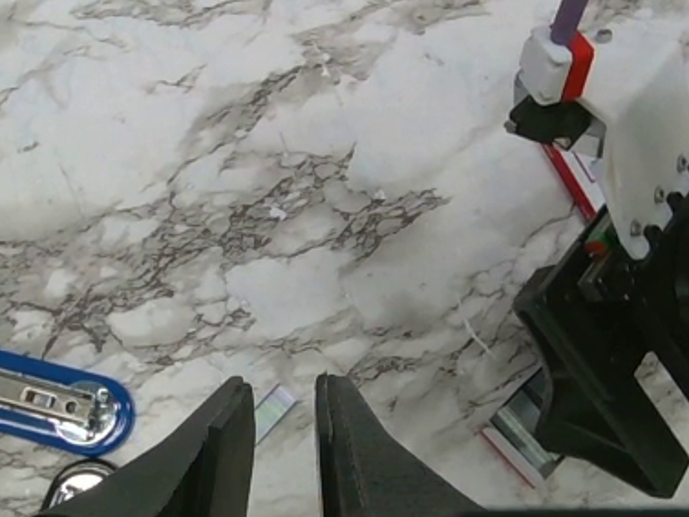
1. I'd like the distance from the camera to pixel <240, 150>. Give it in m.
0.37 m or so.
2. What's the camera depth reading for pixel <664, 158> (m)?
Approximately 0.26 m.
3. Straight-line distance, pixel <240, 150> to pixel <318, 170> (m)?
0.04 m or so.
